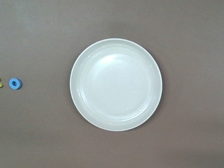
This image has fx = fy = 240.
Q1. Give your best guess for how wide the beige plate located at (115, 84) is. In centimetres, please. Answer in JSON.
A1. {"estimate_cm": 20.0}

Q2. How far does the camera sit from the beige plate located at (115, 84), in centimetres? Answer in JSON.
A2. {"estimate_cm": 52.3}

